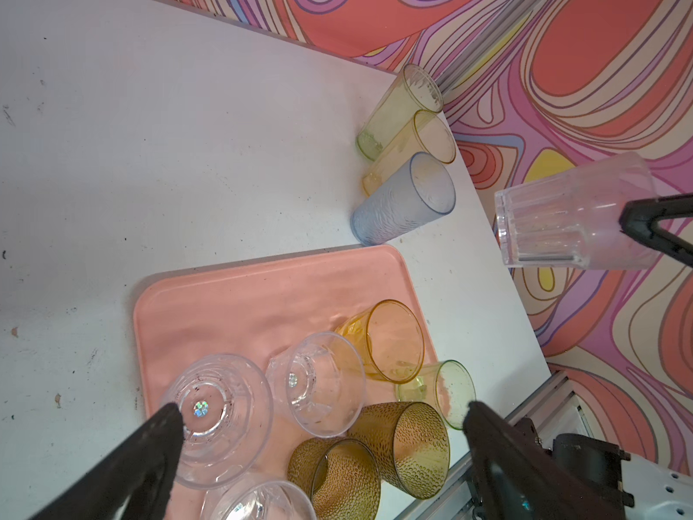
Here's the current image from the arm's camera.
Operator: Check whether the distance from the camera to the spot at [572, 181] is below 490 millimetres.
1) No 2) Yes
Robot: 2
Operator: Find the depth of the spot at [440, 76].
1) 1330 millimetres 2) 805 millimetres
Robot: 2
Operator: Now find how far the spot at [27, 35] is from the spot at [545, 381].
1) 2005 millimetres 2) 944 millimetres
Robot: 2
